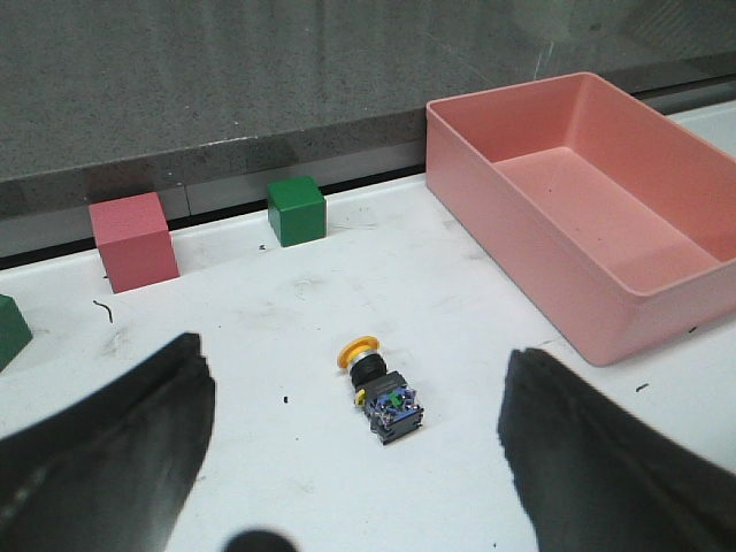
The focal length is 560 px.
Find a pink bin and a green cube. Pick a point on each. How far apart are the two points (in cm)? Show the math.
Pink bin: at (602, 204), depth ≈ 65.6 cm
Green cube: at (297, 206), depth ≈ 54.8 cm
Offset in the image plane ≈ 34.0 cm
Depth offset = 65.6 − 54.8 = 10.8 cm
Distance = √(offset in the image plane² + depth offset²) = √(34.0² + 10.8²) = 35.7 cm
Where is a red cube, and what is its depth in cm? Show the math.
Position in the image: (129, 224)
Edges: (122, 198), (144, 285)
Span in the image = √((144 − 122)² + (285 − 198)²) = 90 px
Physical span ≈ 8.2 cm
Depth = focal length × physical span ÷ span in the image = 560 × 8.2 ÷ 90 = 51.0 cm
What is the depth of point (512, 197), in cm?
50.5
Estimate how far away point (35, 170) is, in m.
0.490
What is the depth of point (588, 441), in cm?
8.2
